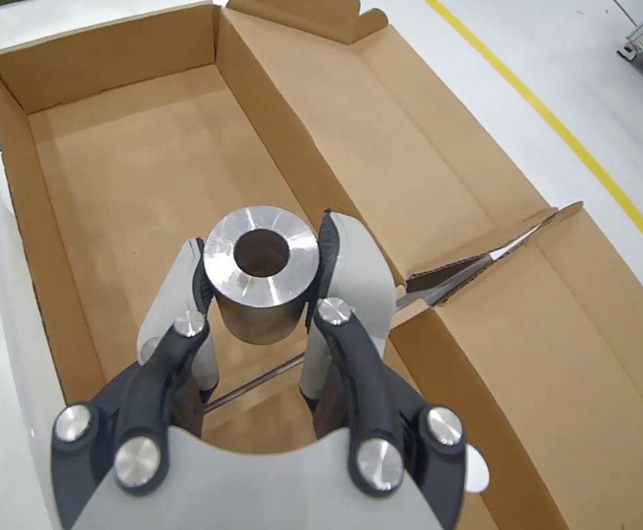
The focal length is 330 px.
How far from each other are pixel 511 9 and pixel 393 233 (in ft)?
8.214

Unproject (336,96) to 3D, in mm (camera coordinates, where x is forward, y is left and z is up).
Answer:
(305, -14, 163)

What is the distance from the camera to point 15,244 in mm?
156

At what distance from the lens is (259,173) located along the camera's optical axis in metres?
0.302

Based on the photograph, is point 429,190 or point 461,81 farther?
point 461,81

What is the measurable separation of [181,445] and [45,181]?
0.306m

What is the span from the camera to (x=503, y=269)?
0.296 m

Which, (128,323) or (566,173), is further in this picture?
(566,173)

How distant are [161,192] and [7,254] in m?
0.143

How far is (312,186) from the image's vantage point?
0.274m

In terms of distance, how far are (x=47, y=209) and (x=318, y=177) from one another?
22.4cm

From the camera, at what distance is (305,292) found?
0.109 meters

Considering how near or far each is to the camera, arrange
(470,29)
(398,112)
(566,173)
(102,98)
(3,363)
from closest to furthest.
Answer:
(3,363), (102,98), (398,112), (566,173), (470,29)

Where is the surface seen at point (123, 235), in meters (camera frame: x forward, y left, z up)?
(0.250, 0.168, 0.024)

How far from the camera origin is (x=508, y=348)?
0.246 meters

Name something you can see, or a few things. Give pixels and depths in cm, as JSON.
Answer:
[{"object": "cardboard box", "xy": [122, 131], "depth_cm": 27.9}]

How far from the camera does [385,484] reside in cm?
5.8

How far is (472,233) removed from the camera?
1.091ft
